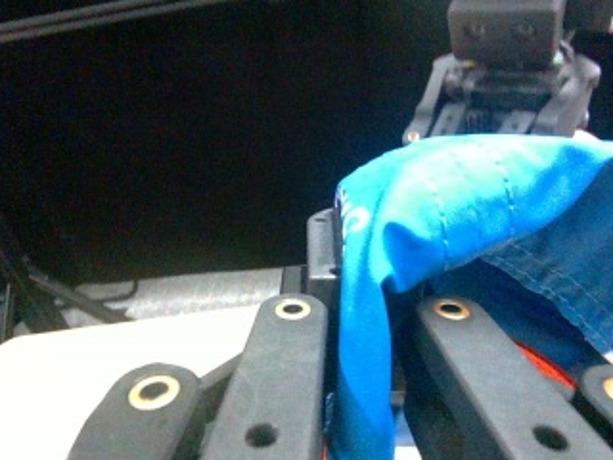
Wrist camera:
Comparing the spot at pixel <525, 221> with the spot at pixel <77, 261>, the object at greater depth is the spot at pixel <77, 261>.
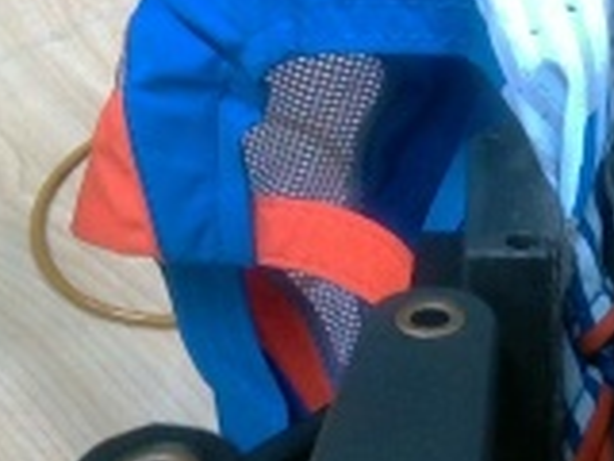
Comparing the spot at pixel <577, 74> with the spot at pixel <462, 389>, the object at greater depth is the spot at pixel <577, 74>.
